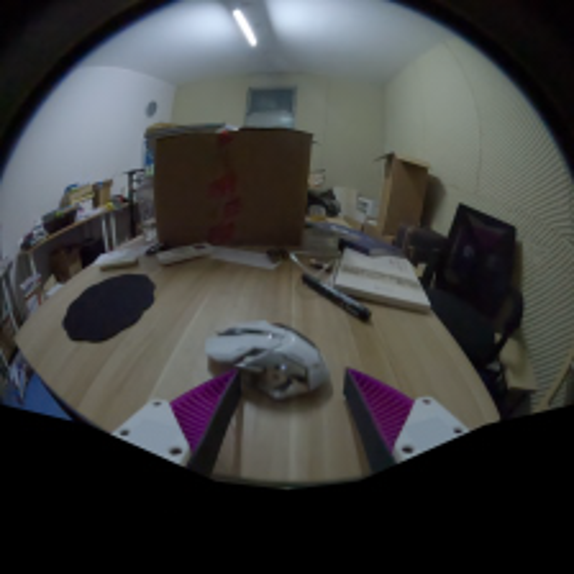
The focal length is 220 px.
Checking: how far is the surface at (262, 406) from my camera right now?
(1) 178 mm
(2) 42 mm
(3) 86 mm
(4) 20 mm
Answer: 1
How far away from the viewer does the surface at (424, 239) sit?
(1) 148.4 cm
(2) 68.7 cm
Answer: 1
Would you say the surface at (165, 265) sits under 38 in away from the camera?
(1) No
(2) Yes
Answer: 2
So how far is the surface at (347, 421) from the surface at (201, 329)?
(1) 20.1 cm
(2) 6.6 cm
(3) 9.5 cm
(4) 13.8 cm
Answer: 1
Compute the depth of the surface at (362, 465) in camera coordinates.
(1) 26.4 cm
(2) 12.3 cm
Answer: 2
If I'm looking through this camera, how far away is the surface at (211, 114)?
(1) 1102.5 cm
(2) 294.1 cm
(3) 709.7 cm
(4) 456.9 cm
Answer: 2
